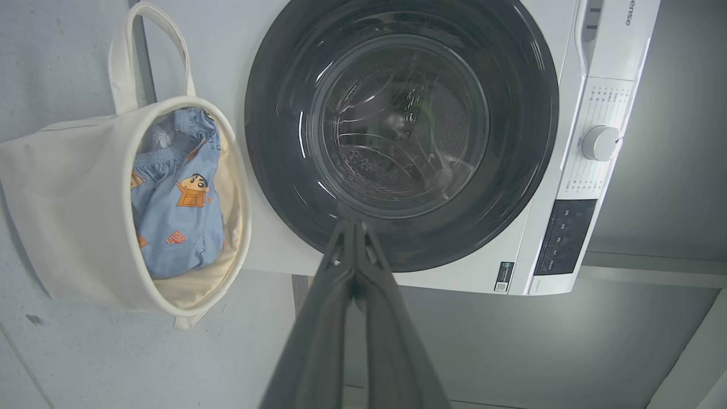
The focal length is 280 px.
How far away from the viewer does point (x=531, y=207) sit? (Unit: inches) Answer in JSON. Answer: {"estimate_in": 20.3}
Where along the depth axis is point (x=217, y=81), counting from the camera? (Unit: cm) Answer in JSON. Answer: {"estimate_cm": 49.4}
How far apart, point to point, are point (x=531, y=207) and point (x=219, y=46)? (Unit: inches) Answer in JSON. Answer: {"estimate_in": 25.1}
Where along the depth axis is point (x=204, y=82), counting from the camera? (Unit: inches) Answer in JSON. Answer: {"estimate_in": 19.6}
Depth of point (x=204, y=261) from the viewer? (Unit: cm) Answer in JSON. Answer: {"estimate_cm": 48.3}
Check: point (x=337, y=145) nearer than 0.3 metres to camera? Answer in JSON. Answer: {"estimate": false}
